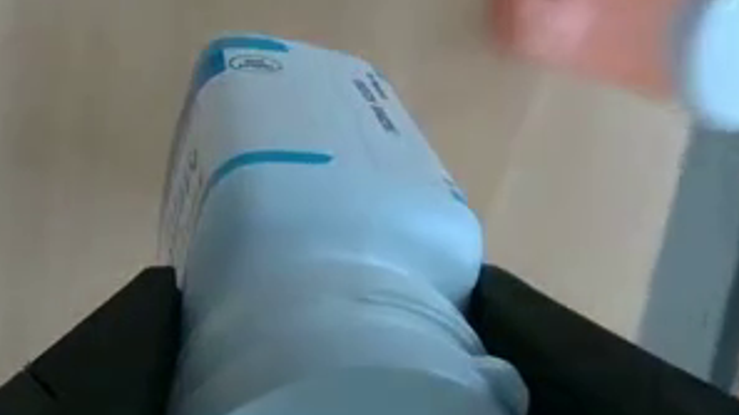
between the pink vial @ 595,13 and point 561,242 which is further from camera point 561,242
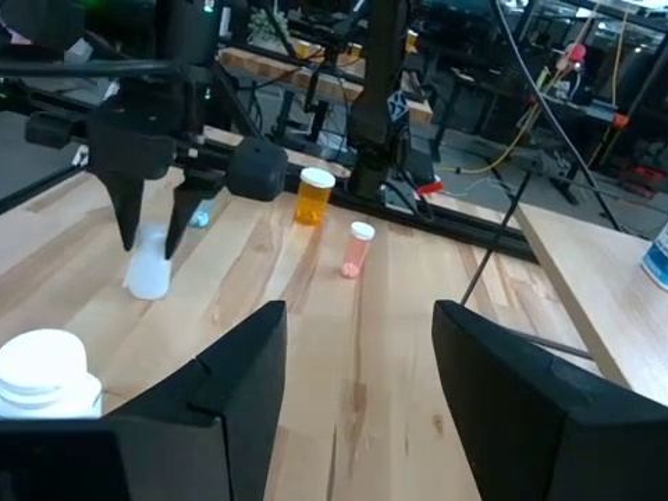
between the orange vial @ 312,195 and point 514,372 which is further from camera orange vial @ 312,195
